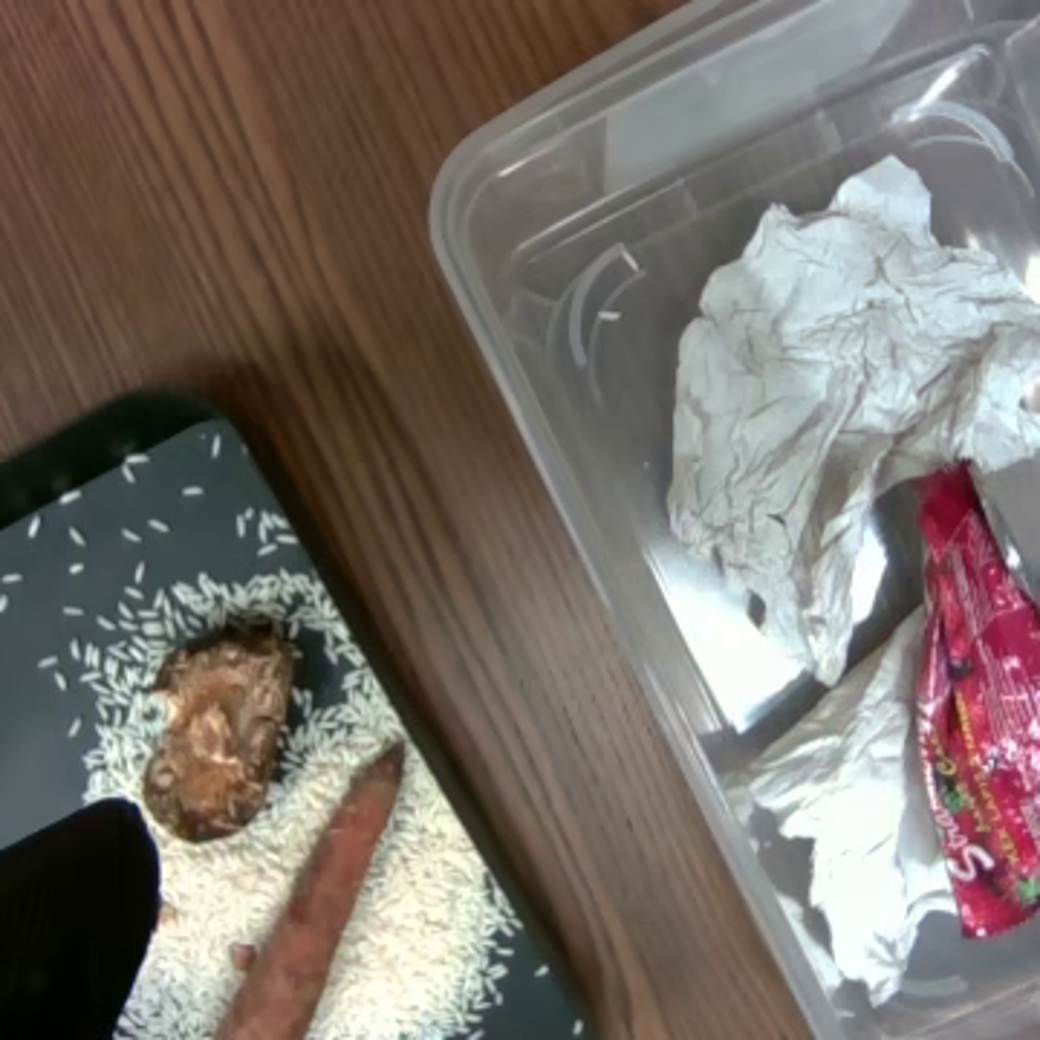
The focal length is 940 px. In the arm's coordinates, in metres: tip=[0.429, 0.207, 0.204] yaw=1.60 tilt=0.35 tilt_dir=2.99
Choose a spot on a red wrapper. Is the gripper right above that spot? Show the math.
Red wrapper: at (1024, 761)
Going straight down, the gripper lands at: (559, 552)
Offset right in the image: about 0.135 m
Offset up in the image: about -0.054 m
Image right, in the arm's axes = (cos(yaw), sin(yaw)) = (cos(1.60), sin(1.60)) = (-0.029, 1.000)
Image up, in the arm's axes = (-sin(yaw), cos(yaw)) = (-1.000, -0.029)
Move = offset right * image right + offset up * image up = 0.135 * (-0.029, 1.000) + (-0.054) * (-1.000, -0.029) = (0.050, 0.137) m
Target = tip + move = (0.429, 0.207) + (0.050, 0.137) = (0.479, 0.344) m
Length of the move = sqrt(0.050^2 + 0.137^2) = 0.146 m
Lined up (within 0.02 m)? 0.146 >= 0.02, so no
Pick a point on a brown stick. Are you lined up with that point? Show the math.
Brown stick: at (278, 995)
Going straight down, the gripper lands at: (559, 552)
Offset right in the image: about -0.086 m
Offset up in the image: about -0.135 m
Image right, in the arm's axes = (cos(yaw), sin(yaw)) = (cos(1.60), sin(1.60)) = (-0.029, 1.000)
Image up, in the arm's axes = (-sin(yaw), cos(yaw)) = (-1.000, -0.029)
Move = offset right * image right + offset up * image up = -0.086 * (-0.029, 1.000) + (-0.135) * (-1.000, -0.029) = (0.137, -0.082) m
Target = tip + move = (0.429, 0.207) + (0.137, -0.082) = (0.566, 0.125) m
Length of the move = sqrt(0.137^2 + (-0.082)^2) = 0.160 m
Lined up (within 0.02 m)? 0.160 >= 0.02, so no
